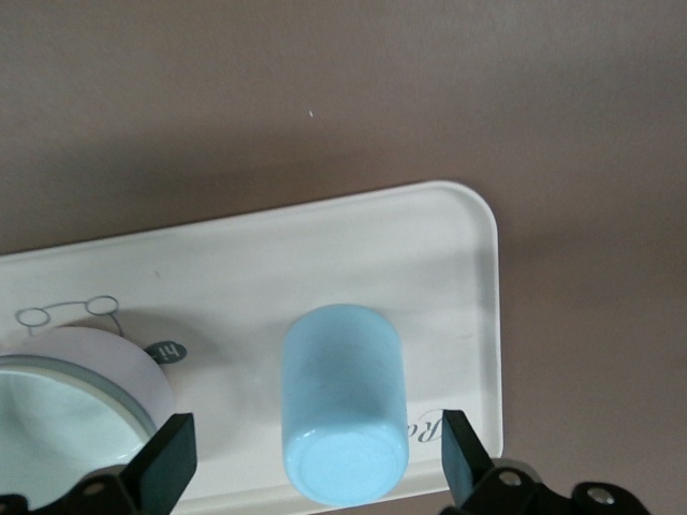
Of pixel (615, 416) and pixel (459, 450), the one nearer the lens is pixel (459, 450).
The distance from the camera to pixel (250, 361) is 256 millimetres.
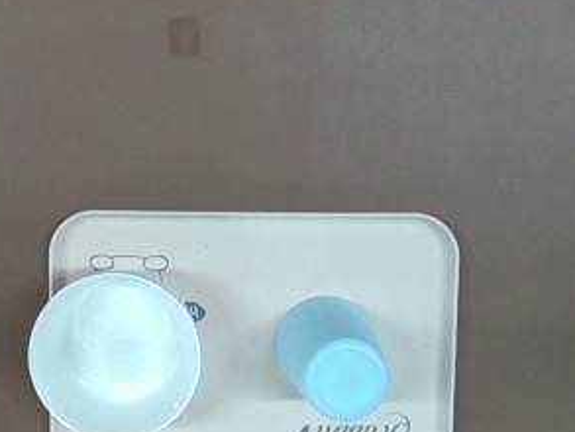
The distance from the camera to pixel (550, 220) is 610 millimetres.
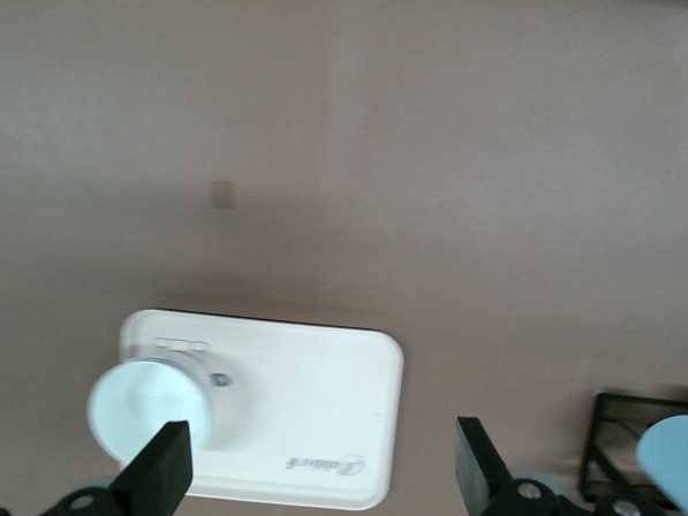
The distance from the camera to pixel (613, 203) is 458 millimetres.
